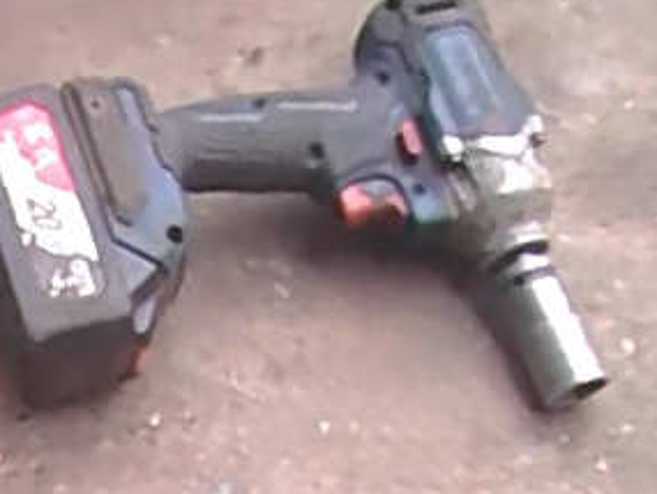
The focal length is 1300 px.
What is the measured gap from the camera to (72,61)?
0.657m

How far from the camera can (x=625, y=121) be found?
0.676 m

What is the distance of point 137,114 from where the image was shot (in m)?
0.539

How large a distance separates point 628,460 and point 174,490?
194mm

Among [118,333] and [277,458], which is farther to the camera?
[277,458]

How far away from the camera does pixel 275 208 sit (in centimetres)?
58.7

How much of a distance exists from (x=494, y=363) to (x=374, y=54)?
152 mm

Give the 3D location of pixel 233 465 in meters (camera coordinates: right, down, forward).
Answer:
(-0.040, 0.092, 0.545)

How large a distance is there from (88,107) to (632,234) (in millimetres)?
265

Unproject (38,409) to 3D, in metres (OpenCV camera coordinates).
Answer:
(-0.125, 0.070, 0.553)

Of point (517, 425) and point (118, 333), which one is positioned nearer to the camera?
point (118, 333)

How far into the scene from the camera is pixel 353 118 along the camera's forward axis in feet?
1.916

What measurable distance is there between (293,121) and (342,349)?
103 millimetres

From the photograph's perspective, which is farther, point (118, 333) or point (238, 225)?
point (238, 225)

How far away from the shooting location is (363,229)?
0.581m

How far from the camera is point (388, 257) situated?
585 mm

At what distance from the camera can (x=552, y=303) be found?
0.568 metres

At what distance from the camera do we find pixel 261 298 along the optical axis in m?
0.600

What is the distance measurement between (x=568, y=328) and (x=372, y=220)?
0.318ft

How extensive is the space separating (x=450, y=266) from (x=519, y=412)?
0.071 metres

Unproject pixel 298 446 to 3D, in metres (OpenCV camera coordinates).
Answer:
(-0.013, 0.085, 0.553)
